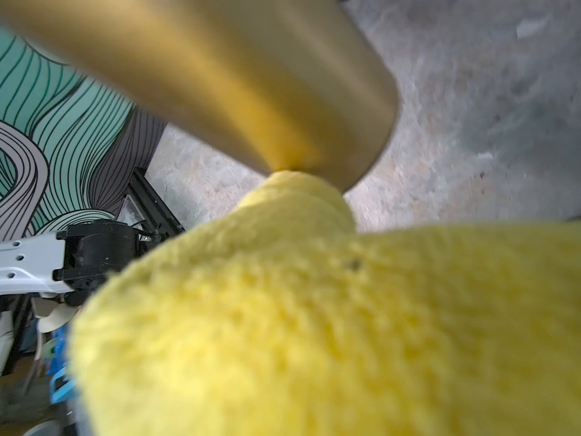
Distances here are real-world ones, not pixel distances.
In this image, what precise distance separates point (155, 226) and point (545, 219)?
0.585m

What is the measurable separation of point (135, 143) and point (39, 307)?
0.404 m

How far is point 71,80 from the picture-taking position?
1.613 ft

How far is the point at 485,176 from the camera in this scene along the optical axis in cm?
20.9

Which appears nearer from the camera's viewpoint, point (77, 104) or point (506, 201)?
point (506, 201)

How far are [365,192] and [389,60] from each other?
5.93 inches

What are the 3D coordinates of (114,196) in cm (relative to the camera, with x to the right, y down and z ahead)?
(-43.3, -5.0, 63.1)

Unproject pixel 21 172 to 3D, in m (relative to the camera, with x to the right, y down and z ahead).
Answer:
(-0.523, -0.083, 0.508)

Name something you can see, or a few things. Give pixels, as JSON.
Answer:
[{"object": "gold thermos", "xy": [232, 75]}, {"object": "cloth", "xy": [326, 321]}]

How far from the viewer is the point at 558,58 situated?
0.192m

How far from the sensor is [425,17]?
0.264 metres

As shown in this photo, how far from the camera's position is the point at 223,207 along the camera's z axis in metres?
0.414

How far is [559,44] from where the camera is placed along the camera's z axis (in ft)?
0.632

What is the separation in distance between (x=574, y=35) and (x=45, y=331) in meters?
0.986

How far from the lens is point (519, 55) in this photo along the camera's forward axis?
20.8cm

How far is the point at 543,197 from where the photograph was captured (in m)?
0.184

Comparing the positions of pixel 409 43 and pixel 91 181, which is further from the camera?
pixel 91 181

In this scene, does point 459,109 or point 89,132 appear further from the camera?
point 89,132
